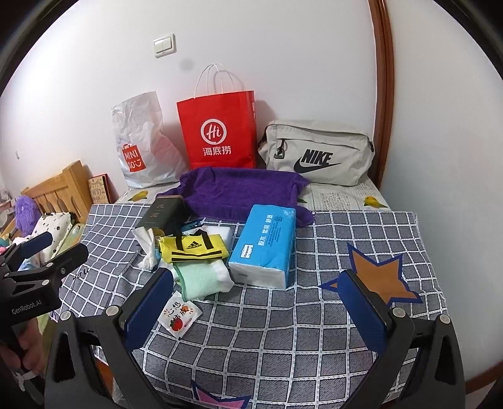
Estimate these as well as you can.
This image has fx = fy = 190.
Is the blue tissue pack located at (268,243) narrow enough to go between the gripper's fingers at their full opening of 9 inches?
1. No
2. Yes
2
Which way along the image's horizontal axis does the dark tin box located at (163,212) need to go to meet the blue tissue pack located at (268,243)? Choose left or right.
1. left
2. right
2
With respect to the dark tin box located at (163,212), where is the mint green cloth located at (201,278) in depth from the camera: closer or farther?
1. farther
2. closer
2
The blue tissue pack located at (268,243) is the goal; which way does the purple towel located at (242,190) move relative to the camera: farther or closer?
1. farther
2. closer
2
Is the dark tin box located at (163,212) to the right of the purple towel located at (242,190) or to the left of it, in the image?
1. right
2. left
2
Compared with the blue tissue pack located at (268,243), is the small strawberry sachet located at (179,314) further right or left in the photo?
1. left
2. right
1
